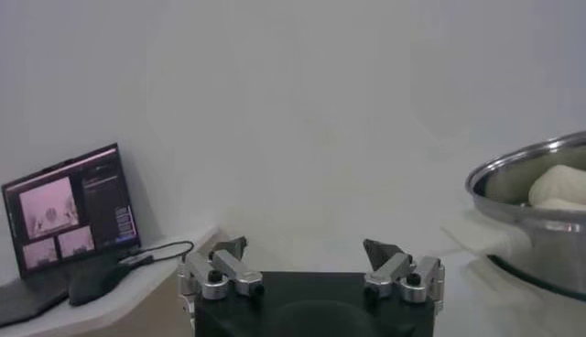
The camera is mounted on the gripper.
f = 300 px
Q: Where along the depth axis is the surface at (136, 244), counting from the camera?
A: around 668mm
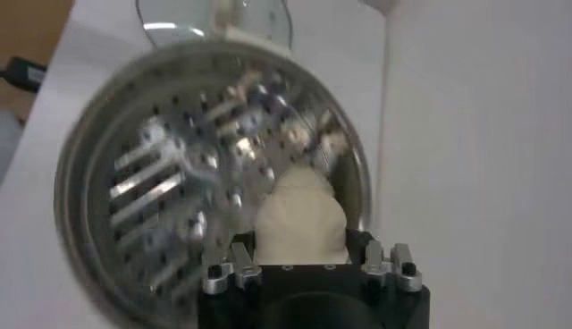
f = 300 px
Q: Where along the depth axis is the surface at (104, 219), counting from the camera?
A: around 283mm
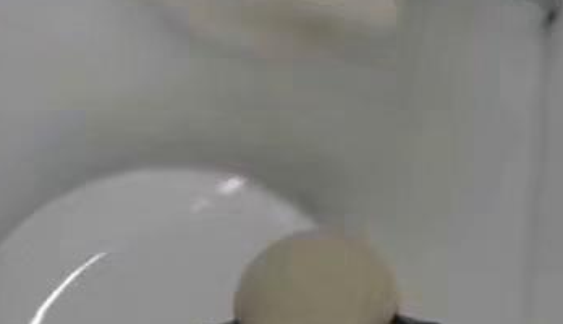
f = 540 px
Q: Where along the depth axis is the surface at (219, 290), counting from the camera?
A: around 418mm
